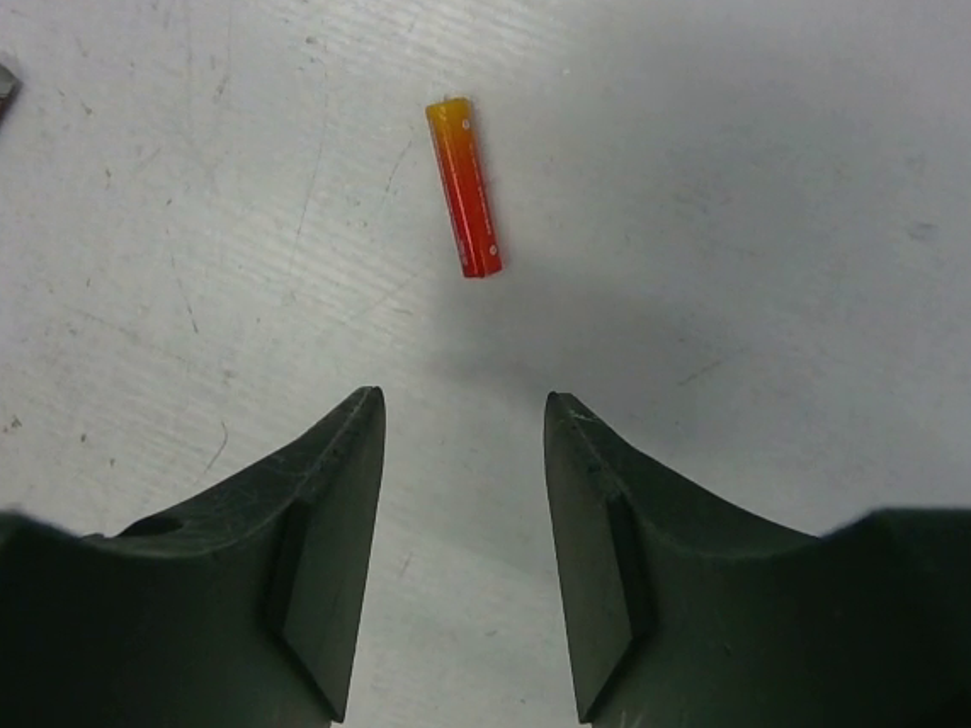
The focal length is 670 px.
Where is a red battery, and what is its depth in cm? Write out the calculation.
Pixel: (449, 116)
Edges: (446, 101), (481, 276)
Size in pixels = √((481 − 446)² + (276 − 101)²) = 178 px
Real size ≈ 4.2 cm
Distance from the camera = focal length × real size ÷ size in pixels = 670 × 4.2 ÷ 178 = 15.8 cm
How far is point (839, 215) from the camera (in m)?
0.16
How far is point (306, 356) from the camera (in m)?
0.19
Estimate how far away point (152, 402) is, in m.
0.20
